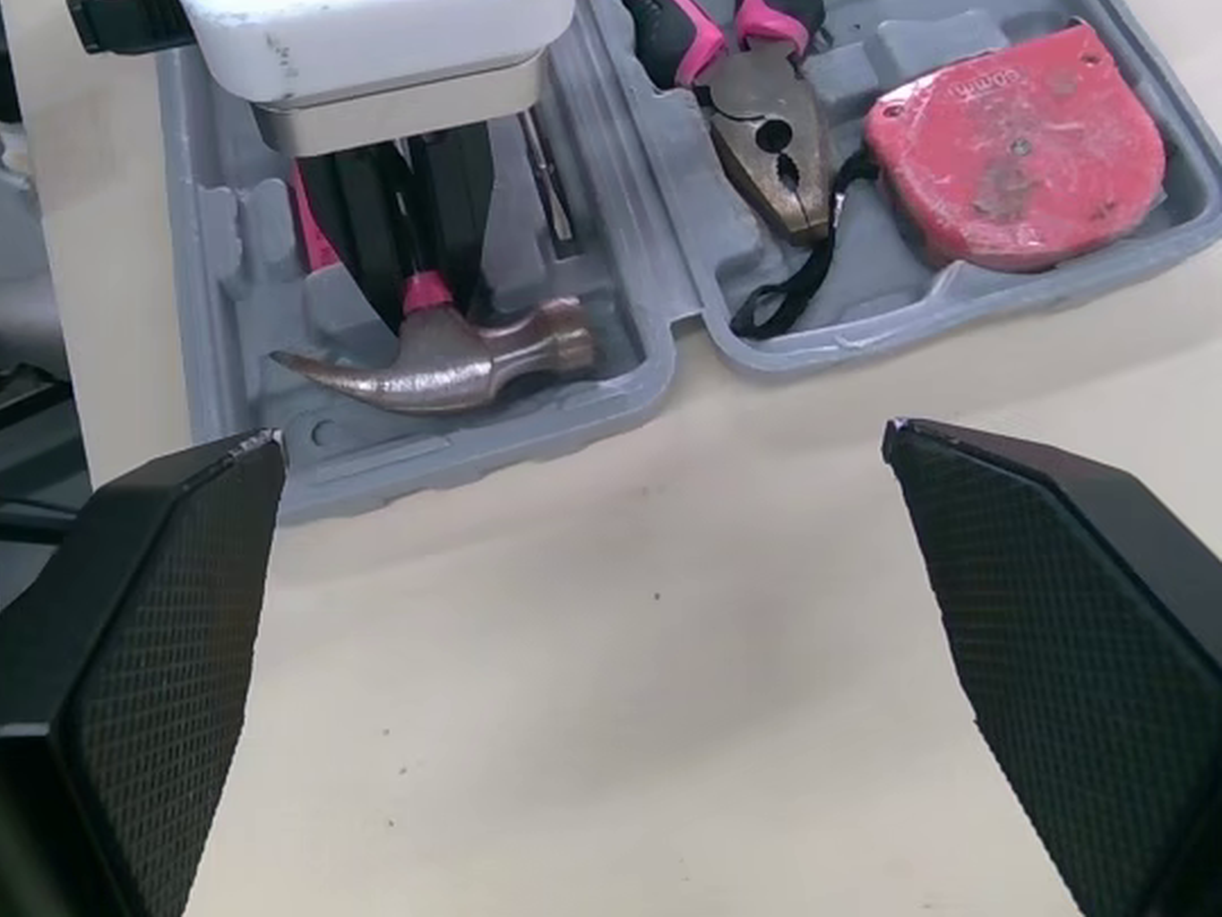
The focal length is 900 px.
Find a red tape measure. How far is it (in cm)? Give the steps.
Location: (1012, 141)
Edges: (897, 207), (1147, 107)
Size in the image = √((1147 − 897)² + (207 − 107)²) = 269 px
Actual size ≈ 6.0 cm
Distance from the camera = focal length × actual size ÷ size in the image = 900 × 6.0 ÷ 269 = 20.1 cm
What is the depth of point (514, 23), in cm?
10.5
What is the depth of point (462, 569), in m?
0.216
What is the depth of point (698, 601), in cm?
20.5
